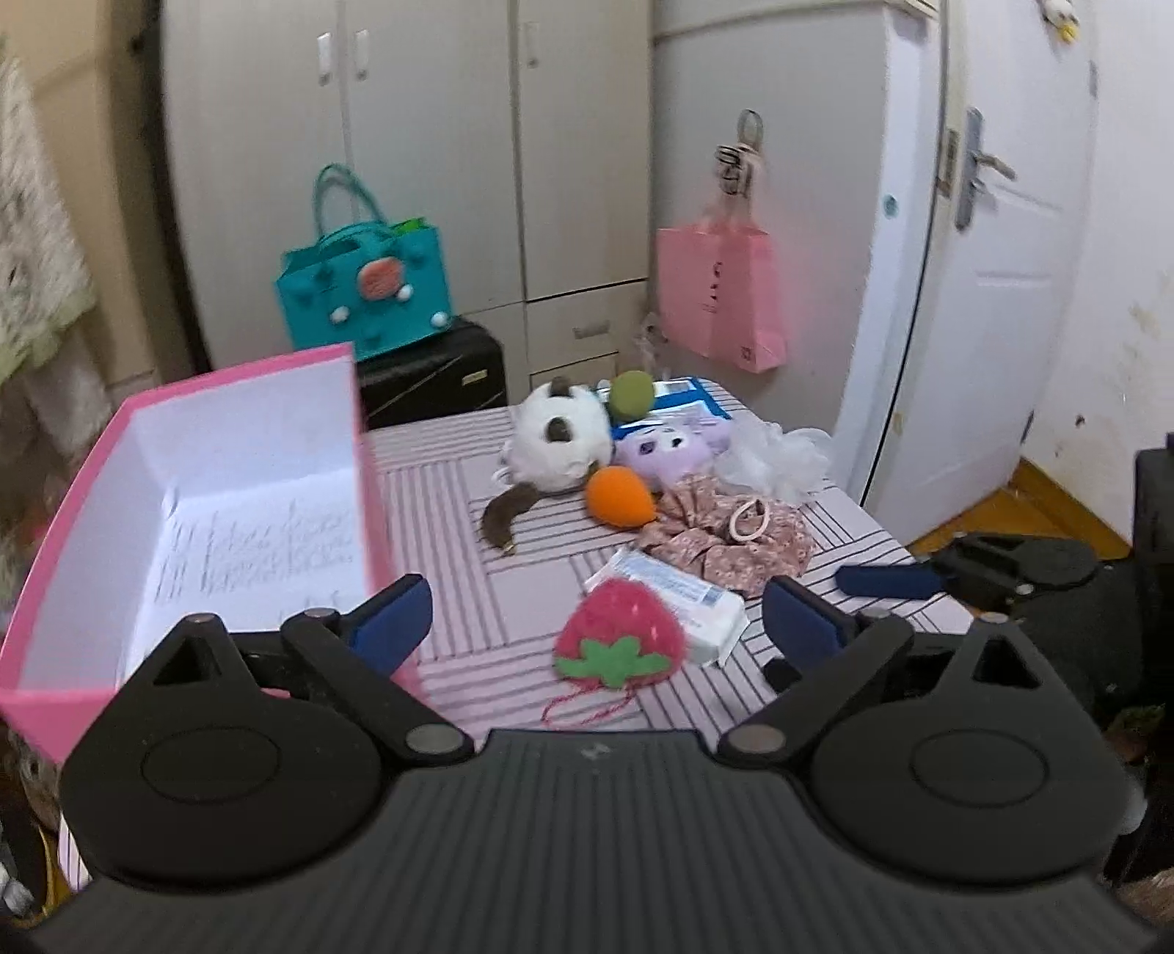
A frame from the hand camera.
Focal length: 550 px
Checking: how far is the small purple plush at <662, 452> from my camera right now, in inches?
15.4 in
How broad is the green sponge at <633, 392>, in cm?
3.9 cm
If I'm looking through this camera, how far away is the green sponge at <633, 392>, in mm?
441 mm
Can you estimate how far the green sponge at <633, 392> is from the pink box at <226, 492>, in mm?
350 mm
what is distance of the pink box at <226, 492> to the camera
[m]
0.378 m
